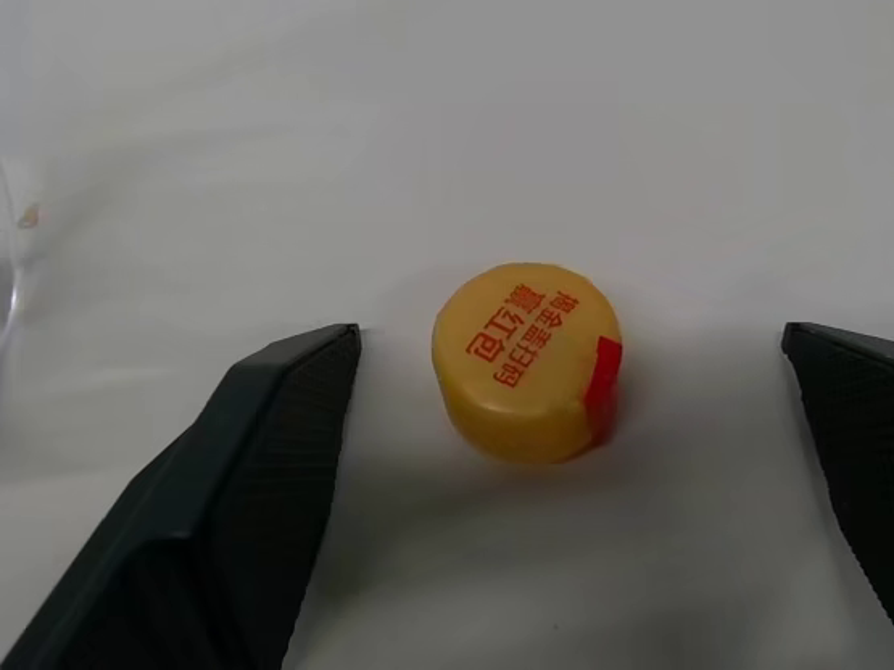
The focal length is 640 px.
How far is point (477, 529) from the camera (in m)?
0.095
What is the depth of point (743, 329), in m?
0.113
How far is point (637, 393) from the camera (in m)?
0.107
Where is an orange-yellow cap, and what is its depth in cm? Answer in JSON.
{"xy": [527, 343], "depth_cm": 9.2}
